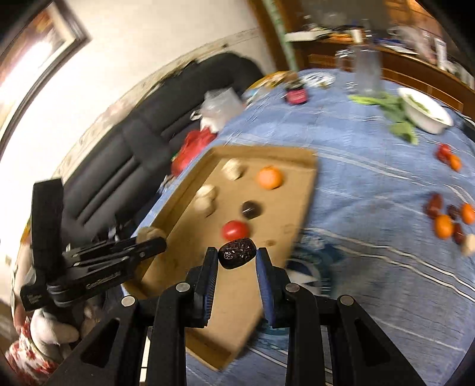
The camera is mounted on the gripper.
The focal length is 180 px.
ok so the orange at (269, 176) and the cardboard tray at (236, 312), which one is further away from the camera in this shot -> the orange
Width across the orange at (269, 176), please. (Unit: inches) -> 1.5 inches
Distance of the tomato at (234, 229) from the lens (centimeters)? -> 22.5 centimeters
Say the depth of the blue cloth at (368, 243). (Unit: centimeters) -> 17.4 centimeters
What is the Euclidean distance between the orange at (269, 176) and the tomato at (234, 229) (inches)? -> 3.7 inches
